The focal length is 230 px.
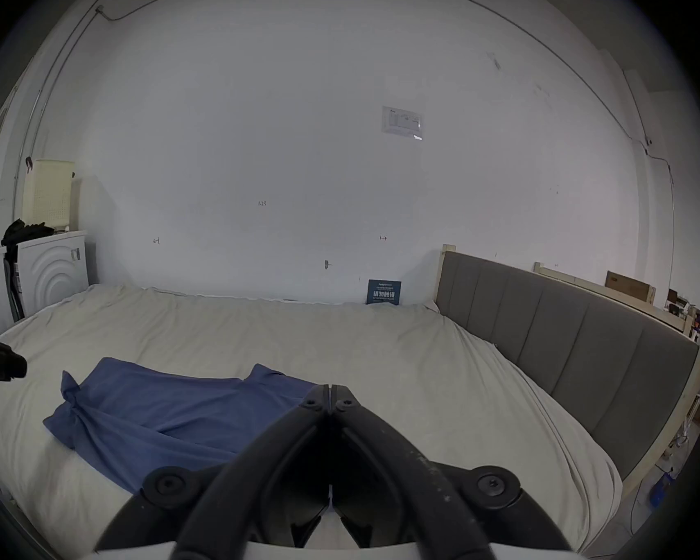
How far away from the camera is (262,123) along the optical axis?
37.42 inches

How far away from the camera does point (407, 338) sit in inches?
30.31

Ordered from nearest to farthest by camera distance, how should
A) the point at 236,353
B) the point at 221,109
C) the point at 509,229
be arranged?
the point at 236,353
the point at 221,109
the point at 509,229

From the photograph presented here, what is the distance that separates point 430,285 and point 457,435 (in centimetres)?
96.5

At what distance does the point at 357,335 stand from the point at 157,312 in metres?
0.787

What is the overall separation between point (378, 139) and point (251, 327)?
1.053 m

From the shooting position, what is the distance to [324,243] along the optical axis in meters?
1.135

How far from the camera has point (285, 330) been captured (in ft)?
2.500

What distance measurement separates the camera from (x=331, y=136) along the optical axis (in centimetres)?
101.9

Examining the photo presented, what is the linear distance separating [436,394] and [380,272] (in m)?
0.783

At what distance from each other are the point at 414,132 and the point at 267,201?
855mm

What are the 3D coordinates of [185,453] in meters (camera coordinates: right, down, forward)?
(-0.268, 0.288, 0.245)

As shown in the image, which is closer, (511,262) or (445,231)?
(445,231)

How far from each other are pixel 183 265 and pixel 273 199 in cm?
61.6

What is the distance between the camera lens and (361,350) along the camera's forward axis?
0.678 metres

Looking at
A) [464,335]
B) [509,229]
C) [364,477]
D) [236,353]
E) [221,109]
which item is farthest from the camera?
[509,229]

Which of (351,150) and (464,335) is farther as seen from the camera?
(351,150)

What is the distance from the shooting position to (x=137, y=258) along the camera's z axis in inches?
39.17

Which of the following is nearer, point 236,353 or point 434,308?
point 236,353

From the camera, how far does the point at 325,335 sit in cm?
75.6

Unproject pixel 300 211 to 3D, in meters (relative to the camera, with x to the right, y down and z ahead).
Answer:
(-0.237, -0.337, 1.084)

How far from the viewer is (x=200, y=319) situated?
0.728 metres

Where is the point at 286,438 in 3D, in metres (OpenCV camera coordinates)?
(-0.020, 0.052, 0.063)
